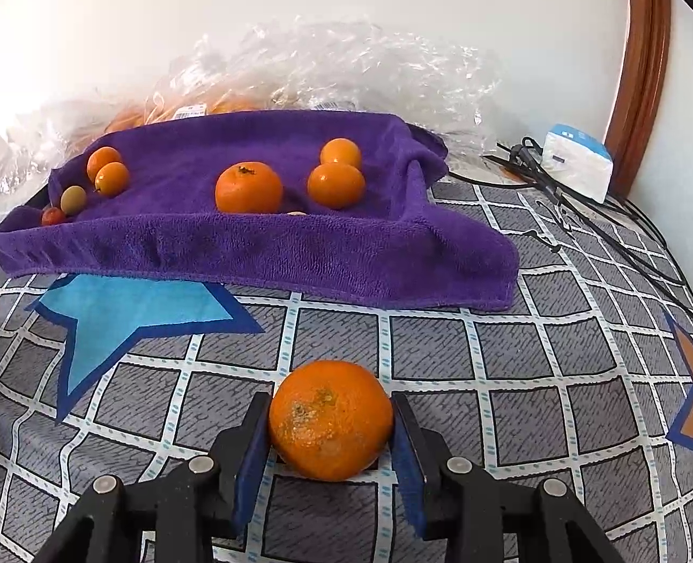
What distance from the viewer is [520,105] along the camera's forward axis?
393 mm

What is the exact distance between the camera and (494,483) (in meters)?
0.06

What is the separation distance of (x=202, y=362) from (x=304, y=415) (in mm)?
63

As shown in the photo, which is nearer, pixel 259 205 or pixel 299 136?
pixel 259 205

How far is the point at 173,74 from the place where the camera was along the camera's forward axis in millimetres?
339

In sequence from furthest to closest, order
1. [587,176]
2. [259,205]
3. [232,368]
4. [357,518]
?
[587,176] → [259,205] → [232,368] → [357,518]

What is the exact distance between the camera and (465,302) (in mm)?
157

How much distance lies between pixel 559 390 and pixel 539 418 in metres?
0.02

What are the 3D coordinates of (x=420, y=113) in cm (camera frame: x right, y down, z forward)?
(9.1, -20.6, 35.7)

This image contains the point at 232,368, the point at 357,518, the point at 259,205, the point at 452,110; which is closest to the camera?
the point at 357,518

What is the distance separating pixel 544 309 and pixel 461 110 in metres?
0.29

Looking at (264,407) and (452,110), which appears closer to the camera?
(264,407)

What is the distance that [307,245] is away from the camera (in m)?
0.15

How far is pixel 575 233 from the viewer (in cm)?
23.4

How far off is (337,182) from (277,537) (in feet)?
0.61

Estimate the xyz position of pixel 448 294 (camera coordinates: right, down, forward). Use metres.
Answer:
(0.050, 0.006, 0.157)

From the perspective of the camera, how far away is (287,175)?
0.24 metres

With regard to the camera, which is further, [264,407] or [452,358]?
[452,358]

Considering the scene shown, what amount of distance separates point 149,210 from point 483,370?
9.43 inches

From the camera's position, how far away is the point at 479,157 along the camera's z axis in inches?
12.66

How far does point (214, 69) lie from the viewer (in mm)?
346

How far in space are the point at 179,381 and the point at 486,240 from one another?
0.16 metres

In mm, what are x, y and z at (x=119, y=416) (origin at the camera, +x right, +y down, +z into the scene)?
(-95, 54, 105)
